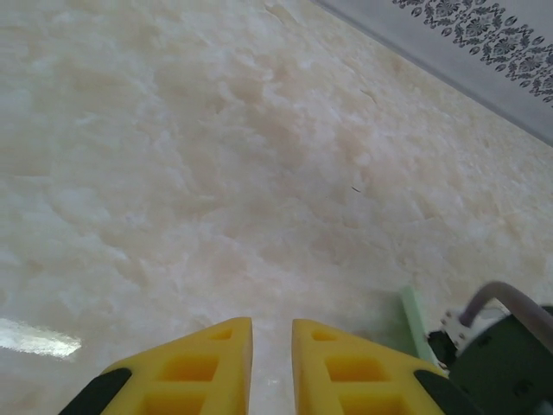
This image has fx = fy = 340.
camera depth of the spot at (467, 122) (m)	0.525
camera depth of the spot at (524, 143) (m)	0.579
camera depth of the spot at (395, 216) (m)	0.388
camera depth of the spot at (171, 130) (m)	0.308
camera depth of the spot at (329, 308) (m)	0.313
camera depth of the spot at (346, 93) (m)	0.426
